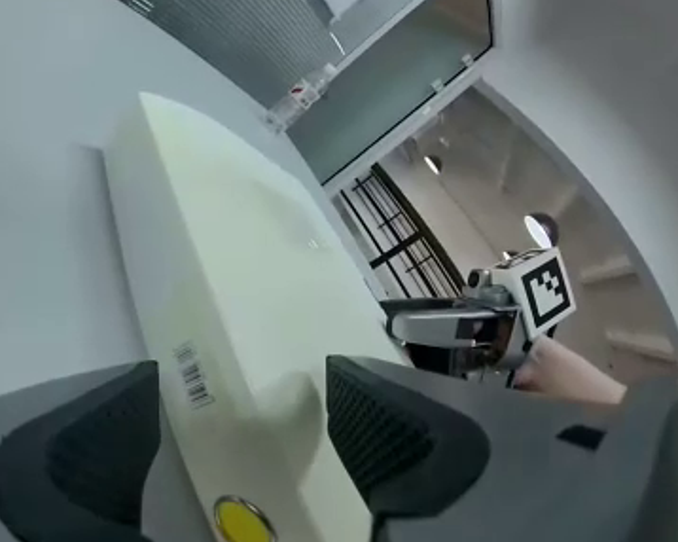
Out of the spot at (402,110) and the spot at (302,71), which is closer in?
The spot at (302,71)
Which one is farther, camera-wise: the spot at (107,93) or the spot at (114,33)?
The spot at (114,33)
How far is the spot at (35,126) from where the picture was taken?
Around 8.2 cm
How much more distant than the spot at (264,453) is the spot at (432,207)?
Around 497.1 cm
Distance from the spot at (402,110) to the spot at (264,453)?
Around 209.1 cm
